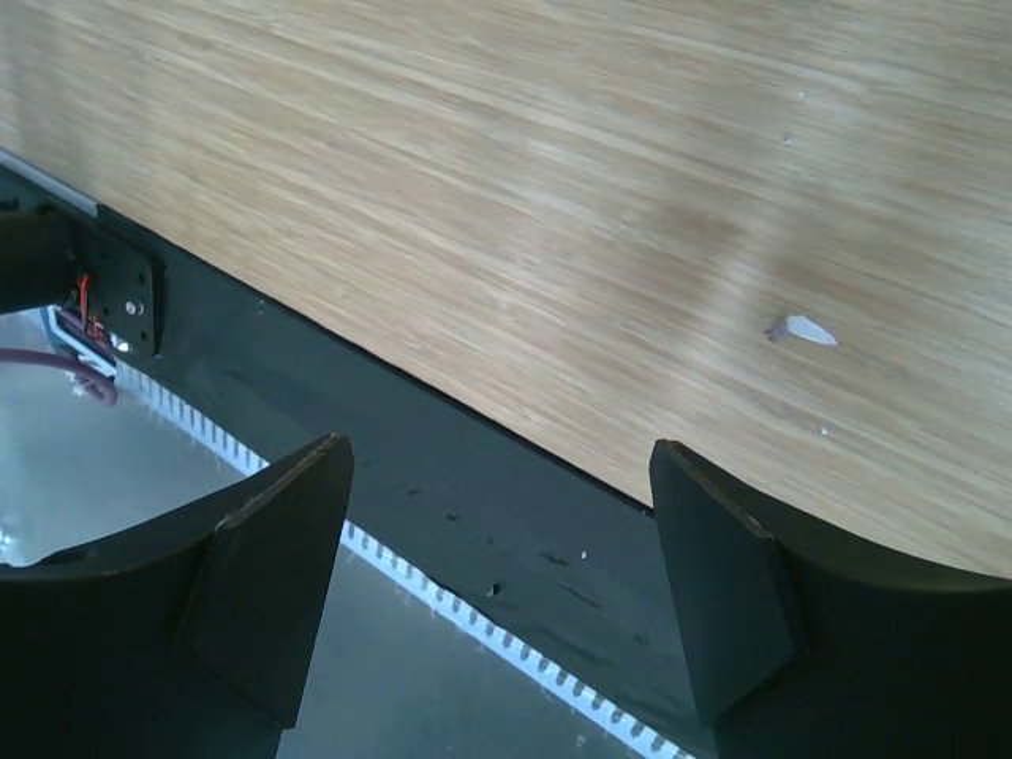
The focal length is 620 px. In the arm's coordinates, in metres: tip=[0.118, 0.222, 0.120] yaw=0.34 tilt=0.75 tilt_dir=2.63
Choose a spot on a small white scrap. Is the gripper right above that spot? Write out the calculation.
Small white scrap: at (796, 324)
Where the gripper would land: (649, 349)
Gap right in the image: about 0.049 m
Gap up in the image: about 0.016 m
Image right, in the arm's axes = (cos(yaw), sin(yaw)) = (cos(0.34), sin(0.34)) = (0.943, 0.333)
Image up, in the arm's axes = (-sin(yaw), cos(yaw)) = (-0.333, 0.943)
Move = gap right * image right + gap up * image up = 0.049 * (0.943, 0.333) + 0.016 * (-0.333, 0.943) = (0.041, 0.031) m
New position = tip + move = (0.118, 0.222) + (0.041, 0.031) = (0.159, 0.253) m
Length of the move = sqrt(0.041^2 + 0.031^2) = 0.051 m
Lined up (within 0.02 m)? 0.051 >= 0.02, so no
